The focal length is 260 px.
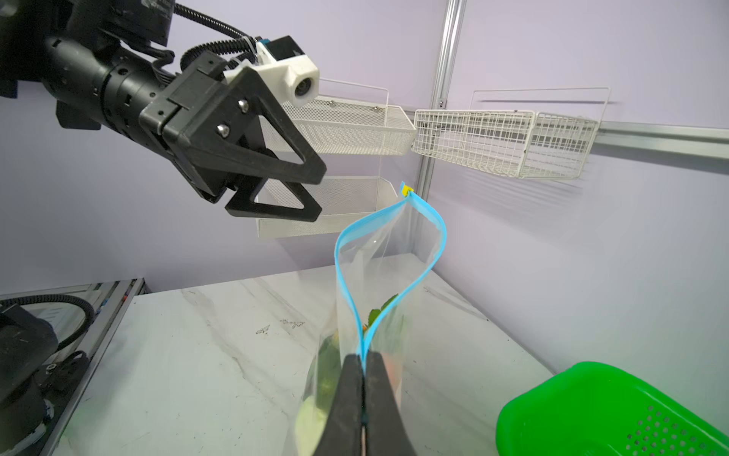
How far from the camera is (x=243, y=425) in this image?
338 mm

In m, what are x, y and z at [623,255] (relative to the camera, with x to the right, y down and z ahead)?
(0.400, 0.051, 0.387)

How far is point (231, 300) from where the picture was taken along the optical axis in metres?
0.551

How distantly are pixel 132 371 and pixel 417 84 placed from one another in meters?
0.801

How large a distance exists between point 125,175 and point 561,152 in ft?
2.707

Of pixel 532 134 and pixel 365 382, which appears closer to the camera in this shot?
pixel 365 382

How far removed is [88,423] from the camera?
323mm

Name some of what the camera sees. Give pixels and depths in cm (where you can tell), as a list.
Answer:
- green perforated basket (611, 414): 35.0 cm
- yellow slider (406, 190)

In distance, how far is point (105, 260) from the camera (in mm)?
549

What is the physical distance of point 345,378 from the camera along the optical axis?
79 mm

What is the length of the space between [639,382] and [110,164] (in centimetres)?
92.4

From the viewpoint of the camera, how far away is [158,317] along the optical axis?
0.487 m

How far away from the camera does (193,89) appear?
0.153 metres

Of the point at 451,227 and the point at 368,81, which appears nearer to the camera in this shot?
the point at 368,81

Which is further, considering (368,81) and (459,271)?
(459,271)

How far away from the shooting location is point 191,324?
482mm

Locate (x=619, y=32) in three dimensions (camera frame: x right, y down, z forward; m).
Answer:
(0.378, -0.257, 0.371)

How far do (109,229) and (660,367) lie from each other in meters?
0.977
